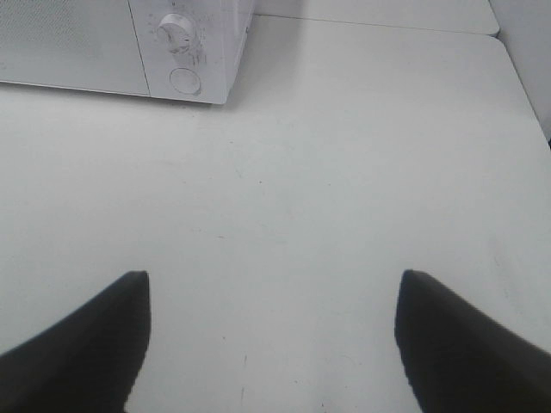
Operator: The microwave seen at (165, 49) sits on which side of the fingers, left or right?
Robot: It's left for the microwave seen at (165, 49).
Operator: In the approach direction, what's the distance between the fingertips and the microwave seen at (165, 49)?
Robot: 392 millimeters or so.
